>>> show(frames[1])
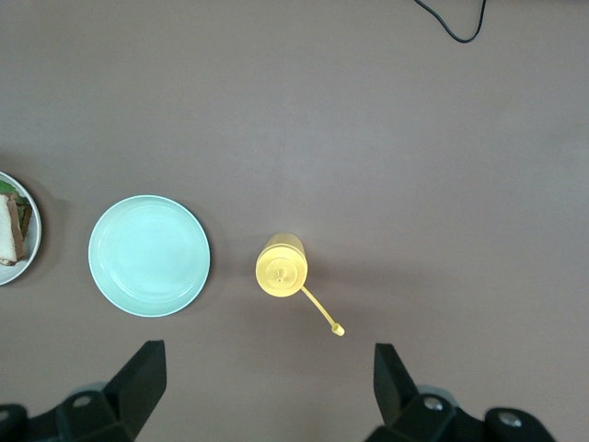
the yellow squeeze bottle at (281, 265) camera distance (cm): 42
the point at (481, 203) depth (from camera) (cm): 58
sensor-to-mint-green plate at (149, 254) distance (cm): 59
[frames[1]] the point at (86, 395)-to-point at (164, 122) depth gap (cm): 47
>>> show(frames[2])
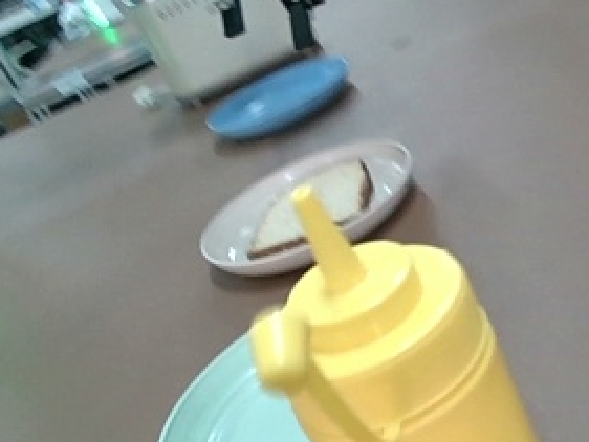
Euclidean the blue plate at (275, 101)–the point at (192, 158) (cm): 13
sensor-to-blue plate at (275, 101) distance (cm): 108
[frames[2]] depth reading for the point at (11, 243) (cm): 109
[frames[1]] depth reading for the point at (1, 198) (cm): 54
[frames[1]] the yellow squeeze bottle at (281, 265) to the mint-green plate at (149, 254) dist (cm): 28
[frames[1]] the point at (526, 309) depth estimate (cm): 59
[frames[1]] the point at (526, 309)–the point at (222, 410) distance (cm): 54
